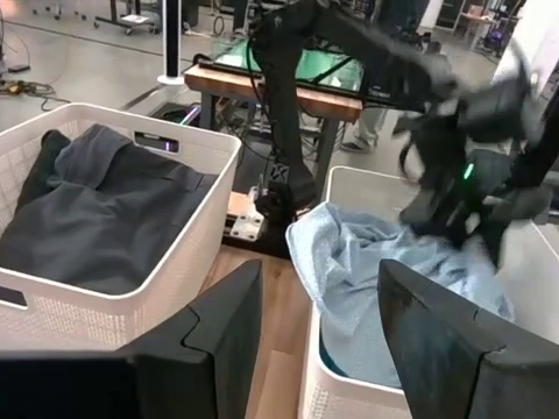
Relative to the end effector, the charcoal grey garment located at <90, 236> falls on the left.
